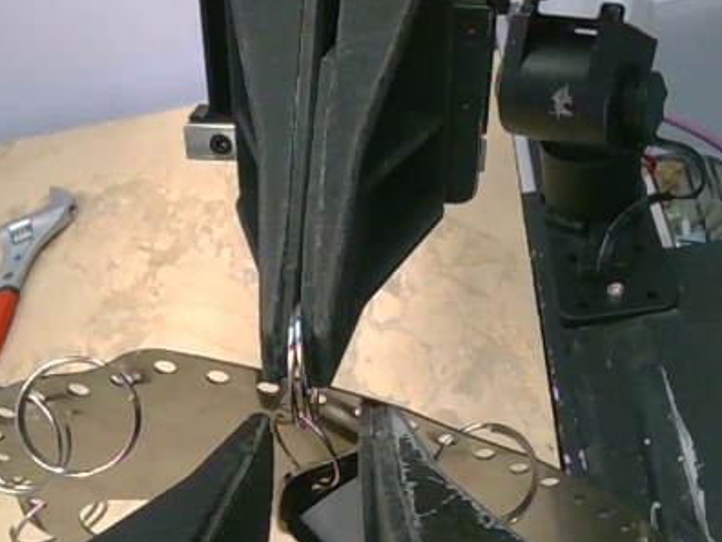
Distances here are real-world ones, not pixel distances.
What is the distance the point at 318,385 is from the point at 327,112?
0.164ft

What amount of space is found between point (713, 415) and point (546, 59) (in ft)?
0.685

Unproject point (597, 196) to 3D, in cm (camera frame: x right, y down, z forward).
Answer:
(14.4, -4.6, 48.0)

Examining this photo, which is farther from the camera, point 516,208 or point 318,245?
point 516,208

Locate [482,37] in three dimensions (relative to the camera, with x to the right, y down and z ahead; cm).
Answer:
(2.8, -5.4, 18.2)

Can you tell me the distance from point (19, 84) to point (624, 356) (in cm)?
67.9

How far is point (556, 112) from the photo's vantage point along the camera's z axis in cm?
42.8

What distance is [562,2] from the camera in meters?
0.424

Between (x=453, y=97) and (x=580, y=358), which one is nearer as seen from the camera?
(x=453, y=97)

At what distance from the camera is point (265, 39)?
0.149m

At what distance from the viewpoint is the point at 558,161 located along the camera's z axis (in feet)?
1.556

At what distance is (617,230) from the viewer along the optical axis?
0.486 metres

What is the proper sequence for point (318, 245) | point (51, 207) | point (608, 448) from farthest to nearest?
point (51, 207), point (608, 448), point (318, 245)

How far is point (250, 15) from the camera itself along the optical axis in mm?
150

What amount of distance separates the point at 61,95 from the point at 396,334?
0.522 m

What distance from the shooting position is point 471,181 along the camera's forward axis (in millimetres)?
199

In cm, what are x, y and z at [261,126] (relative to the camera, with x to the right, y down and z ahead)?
(-1.8, -2.6, 14.4)

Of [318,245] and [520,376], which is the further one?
[520,376]

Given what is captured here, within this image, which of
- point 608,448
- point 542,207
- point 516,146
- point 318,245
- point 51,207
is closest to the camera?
point 318,245

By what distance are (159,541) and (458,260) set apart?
1.512 feet

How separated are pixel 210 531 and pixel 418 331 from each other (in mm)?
413

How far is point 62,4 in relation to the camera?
2.479 feet

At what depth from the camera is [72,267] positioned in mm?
633
